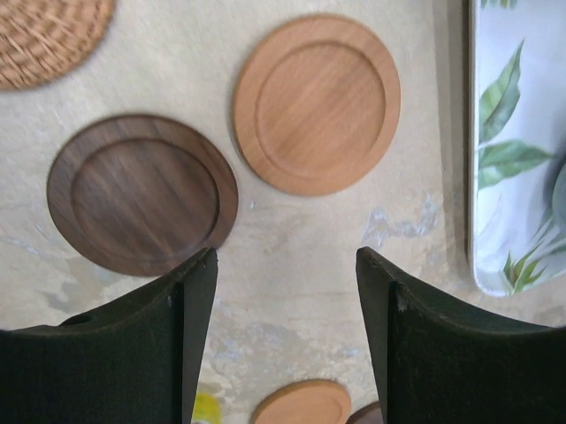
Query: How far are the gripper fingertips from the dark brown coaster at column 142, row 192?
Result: around 8.2 centimeters
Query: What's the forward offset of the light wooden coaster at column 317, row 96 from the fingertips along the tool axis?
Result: around 7.3 centimeters
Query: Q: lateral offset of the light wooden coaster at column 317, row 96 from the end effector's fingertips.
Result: right 1.5 centimeters
